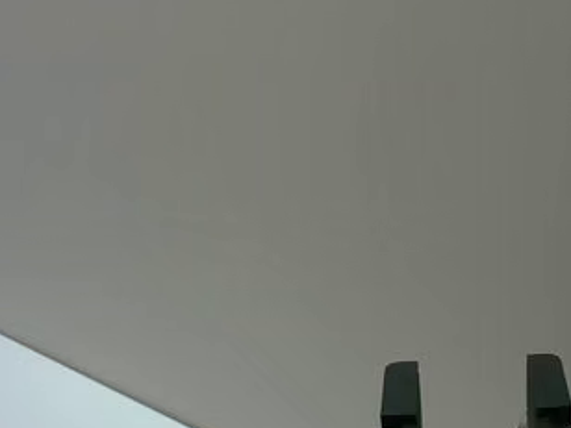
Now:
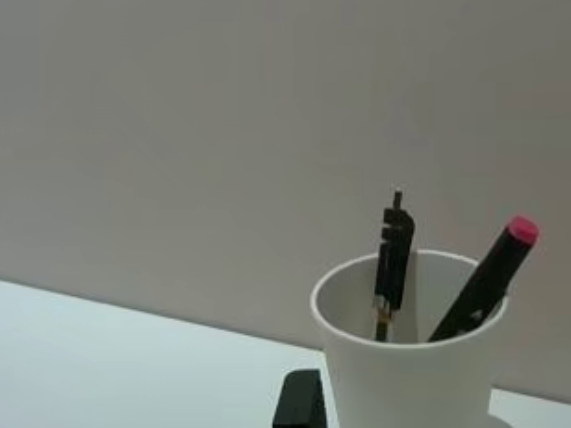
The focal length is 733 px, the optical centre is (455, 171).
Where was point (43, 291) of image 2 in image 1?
[103, 390]
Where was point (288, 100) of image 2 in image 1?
[360, 244]
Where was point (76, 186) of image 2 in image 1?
[130, 288]
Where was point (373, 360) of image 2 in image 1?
out of view
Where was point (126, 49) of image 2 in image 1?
[172, 149]
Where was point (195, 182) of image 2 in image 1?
[253, 314]
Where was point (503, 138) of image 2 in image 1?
out of view
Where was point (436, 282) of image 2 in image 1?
out of view
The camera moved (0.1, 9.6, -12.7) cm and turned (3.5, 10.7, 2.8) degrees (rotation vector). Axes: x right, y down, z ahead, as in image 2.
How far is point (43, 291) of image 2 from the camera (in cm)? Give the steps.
Match in image 1: (103, 390)
Lens distortion: small
With the camera's turn undone = (103, 390) rotated by (-3.5, -10.7, -2.8) degrees = (-81, 493)
Parallax in y = 493 − 291 = 202 px
Pixels from centre = 493 − 171 = 322 px
Depth = (focal length × move down − pixels from centre × move ahead) ÷ parallax = (733 × 9.6 − 322 × (-12.7)) ÷ 202 = (7036.8 − (-4089.4)) ÷ 202 = 11126.2 ÷ 202 = 55.1 cm
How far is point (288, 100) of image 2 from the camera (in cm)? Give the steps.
Match in image 1: (360, 244)
Lens distortion: small
With the camera's turn undone = (360, 244) rotated by (-3.5, -10.7, -2.8) degrees = (219, 302)
Parallax in y = 302 − 100 = 202 px
Pixels from centre = 302 − 171 = 131 px
Depth = (focal length × move down − pixels from centre × move ahead) ÷ parallax = (733 × 9.6 − 131 × (-12.7)) ÷ 202 = (7036.8 − (-1663.7)) ÷ 202 = 8700.5 ÷ 202 = 43.1 cm
